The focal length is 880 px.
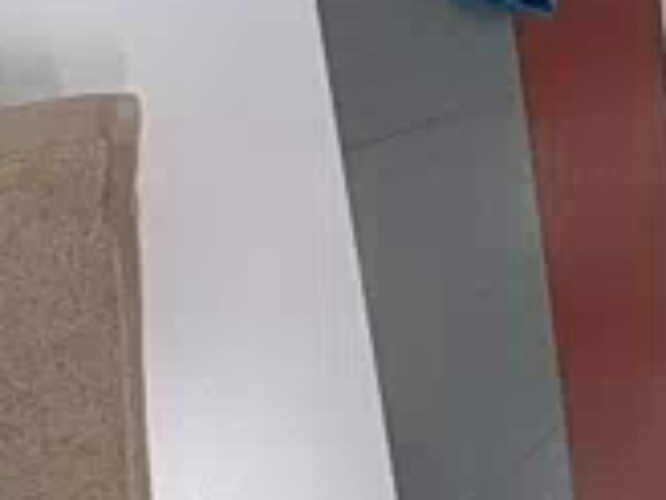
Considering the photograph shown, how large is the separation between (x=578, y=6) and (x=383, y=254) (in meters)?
0.99

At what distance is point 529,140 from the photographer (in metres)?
2.12

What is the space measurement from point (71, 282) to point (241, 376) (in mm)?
97

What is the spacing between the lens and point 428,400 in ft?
6.03

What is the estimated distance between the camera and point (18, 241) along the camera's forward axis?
27.3 cm

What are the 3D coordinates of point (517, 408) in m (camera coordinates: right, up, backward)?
(0.424, -0.367, -2.106)

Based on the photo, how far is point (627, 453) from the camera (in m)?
2.54

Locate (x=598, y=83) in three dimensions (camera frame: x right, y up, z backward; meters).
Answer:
(0.696, 0.442, -2.365)

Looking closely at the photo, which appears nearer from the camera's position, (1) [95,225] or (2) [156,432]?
(1) [95,225]

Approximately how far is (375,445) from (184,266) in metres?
0.14

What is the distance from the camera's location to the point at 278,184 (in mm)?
372

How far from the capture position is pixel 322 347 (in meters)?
0.40

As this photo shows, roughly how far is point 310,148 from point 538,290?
185.4 centimetres

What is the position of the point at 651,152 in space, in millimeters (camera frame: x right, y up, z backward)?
(904, 282, -2579)

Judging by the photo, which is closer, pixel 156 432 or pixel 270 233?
pixel 156 432

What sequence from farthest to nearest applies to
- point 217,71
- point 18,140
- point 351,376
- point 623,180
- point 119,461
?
point 623,180
point 351,376
point 217,71
point 119,461
point 18,140

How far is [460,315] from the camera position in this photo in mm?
1925

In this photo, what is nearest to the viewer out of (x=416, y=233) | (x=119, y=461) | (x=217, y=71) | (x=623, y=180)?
(x=119, y=461)

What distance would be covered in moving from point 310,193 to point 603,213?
2.13 meters

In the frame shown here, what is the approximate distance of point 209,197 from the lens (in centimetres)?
34.4

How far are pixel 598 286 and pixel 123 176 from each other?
88.19 inches

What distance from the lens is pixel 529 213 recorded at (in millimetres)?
2124
